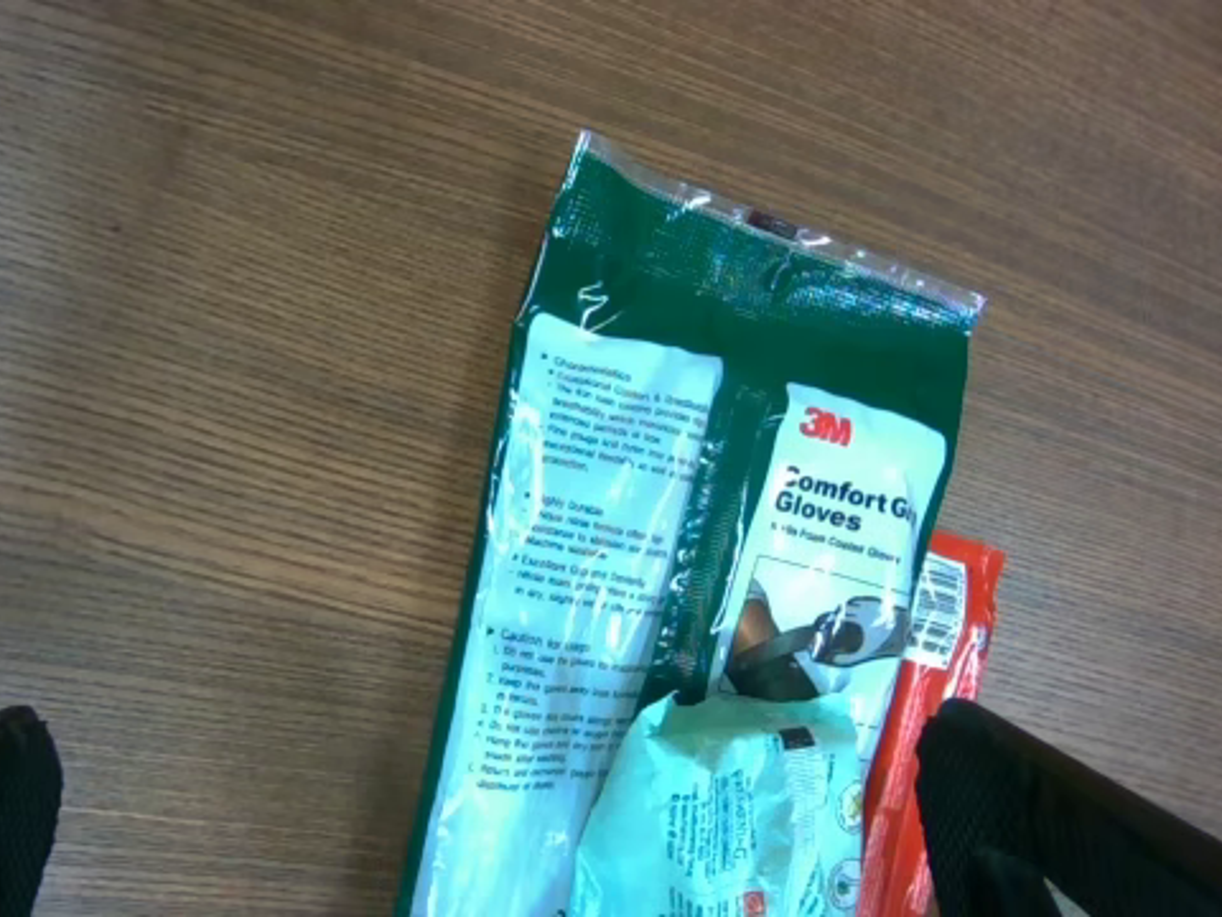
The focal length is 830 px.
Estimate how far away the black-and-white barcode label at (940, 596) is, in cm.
24.4
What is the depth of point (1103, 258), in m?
0.27
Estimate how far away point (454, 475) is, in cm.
21.1
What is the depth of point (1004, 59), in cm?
25.7
